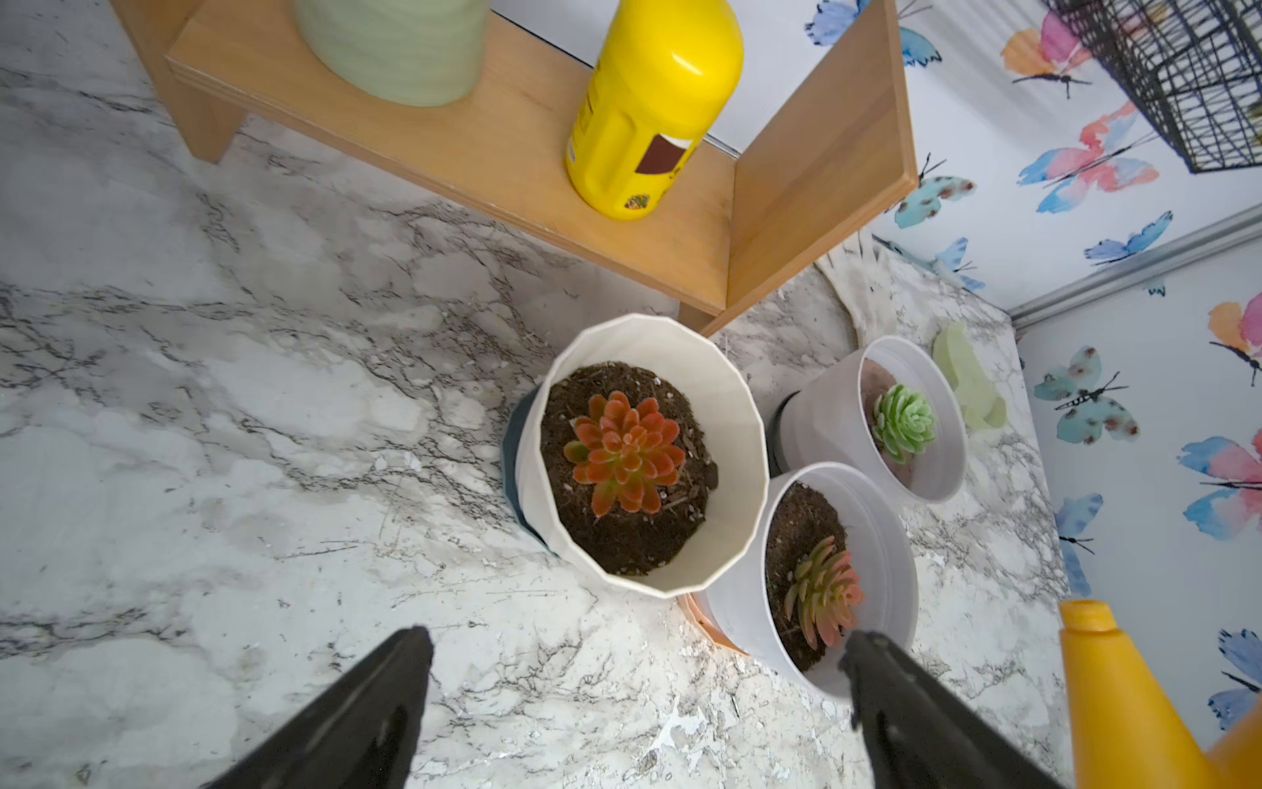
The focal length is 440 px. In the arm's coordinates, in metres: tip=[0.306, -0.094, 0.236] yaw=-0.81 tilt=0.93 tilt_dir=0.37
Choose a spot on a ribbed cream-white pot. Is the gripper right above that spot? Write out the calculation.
Ribbed cream-white pot: pixel (745, 438)
Spot straight below the gripper: (476, 606)
Offset right in the picture ≈ 0.129 m
Offset up in the picture ≈ 0.090 m
Picture right, in the arm's axes = (cos(yaw), sin(yaw)) = (cos(-0.81), sin(-0.81)) = (0.689, -0.724)
Picture up, in the arm's axes = (-sin(yaw), cos(yaw)) = (0.724, 0.689)
Move = offset right * picture right + offset up * picture up = 0.129 * (0.689, -0.724) + 0.090 * (0.724, 0.689) = (0.154, -0.031) m
New position = tip + move = (0.306, -0.094) + (0.154, -0.031) = (0.460, -0.125) m
Length of the move = sqrt(0.154^2 + (-0.031)^2) = 0.157 m
Lined up (within 0.02 m)? 0.157 >= 0.02, so no
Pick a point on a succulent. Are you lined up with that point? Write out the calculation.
Succulent: pixel (624, 450)
Spot straight below the gripper: (476, 606)
Offset right in the picture ≈ 0.050 m
Offset up in the picture ≈ 0.075 m
Picture right, in the arm's axes = (cos(yaw), sin(yaw)) = (cos(-0.81), sin(-0.81)) = (0.689, -0.724)
Picture up, in the arm's axes = (-sin(yaw), cos(yaw)) = (0.724, 0.689)
Move = offset right * picture right + offset up * picture up = 0.050 * (0.689, -0.724) + 0.075 * (0.724, 0.689) = (0.089, 0.015) m
New position = tip + move = (0.306, -0.094) + (0.089, 0.015) = (0.395, -0.079) m
Length of the move = sqrt(0.089^2 + 0.015^2) = 0.090 m
Lined up (within 0.02 m)? 0.090 >= 0.02, so no
